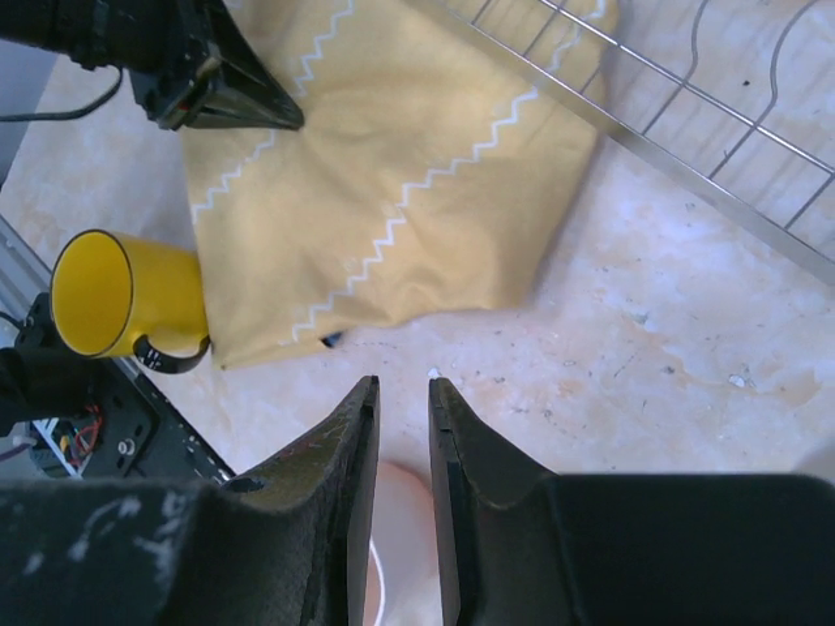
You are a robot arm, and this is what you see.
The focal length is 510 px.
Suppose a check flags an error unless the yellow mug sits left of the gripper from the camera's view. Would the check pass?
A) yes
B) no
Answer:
A) yes
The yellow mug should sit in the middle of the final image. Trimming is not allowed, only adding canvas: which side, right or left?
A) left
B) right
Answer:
A) left
